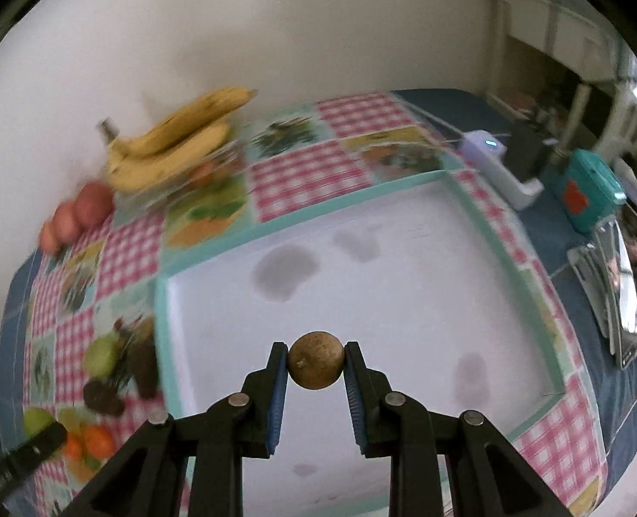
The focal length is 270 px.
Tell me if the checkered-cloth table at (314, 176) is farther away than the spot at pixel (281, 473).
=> yes
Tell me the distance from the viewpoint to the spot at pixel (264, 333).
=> 20.3 cm
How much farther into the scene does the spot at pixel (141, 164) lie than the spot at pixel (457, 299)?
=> 6.7 cm
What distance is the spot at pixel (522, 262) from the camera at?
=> 20.5 cm
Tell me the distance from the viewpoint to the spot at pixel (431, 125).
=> 32.8 cm
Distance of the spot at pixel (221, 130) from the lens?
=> 27.9 cm
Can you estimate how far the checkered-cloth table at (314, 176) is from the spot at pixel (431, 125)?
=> 20.5 cm
